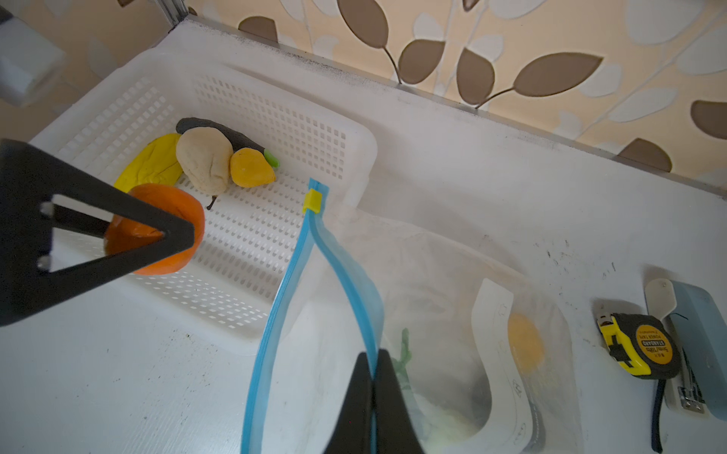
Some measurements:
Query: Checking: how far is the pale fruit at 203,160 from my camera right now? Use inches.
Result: 13.1
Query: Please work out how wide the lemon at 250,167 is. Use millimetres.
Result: 52
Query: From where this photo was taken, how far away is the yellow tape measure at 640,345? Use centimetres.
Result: 30.7
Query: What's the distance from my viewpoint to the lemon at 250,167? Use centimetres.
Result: 35.1
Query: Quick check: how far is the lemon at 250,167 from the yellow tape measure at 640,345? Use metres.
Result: 0.537
